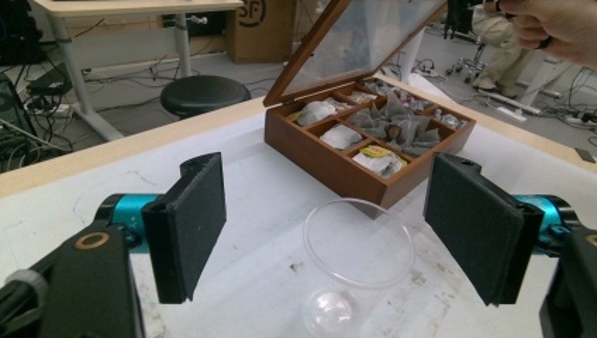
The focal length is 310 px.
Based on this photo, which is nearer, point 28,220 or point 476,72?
point 28,220

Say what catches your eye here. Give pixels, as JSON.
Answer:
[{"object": "clear cup", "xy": [356, 257]}]

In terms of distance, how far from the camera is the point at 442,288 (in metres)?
0.28

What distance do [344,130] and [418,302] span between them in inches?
8.26

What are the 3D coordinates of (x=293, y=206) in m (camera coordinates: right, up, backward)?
(-0.004, -0.043, -0.341)

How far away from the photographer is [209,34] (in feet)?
8.53

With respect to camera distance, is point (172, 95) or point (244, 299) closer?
point (244, 299)

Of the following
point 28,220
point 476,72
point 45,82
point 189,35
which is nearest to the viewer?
point 28,220

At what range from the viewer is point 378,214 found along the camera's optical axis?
0.717ft

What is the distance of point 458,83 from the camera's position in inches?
112.84

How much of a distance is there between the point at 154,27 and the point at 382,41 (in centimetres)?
226.1

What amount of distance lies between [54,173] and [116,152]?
6.9 centimetres

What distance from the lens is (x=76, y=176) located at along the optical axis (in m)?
0.34

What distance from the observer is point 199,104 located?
995 mm

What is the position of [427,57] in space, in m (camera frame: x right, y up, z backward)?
(1.402, 1.193, -3.274)

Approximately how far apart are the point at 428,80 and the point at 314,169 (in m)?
2.76

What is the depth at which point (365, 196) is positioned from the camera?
33.1 cm

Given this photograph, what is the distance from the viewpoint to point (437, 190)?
0.326ft
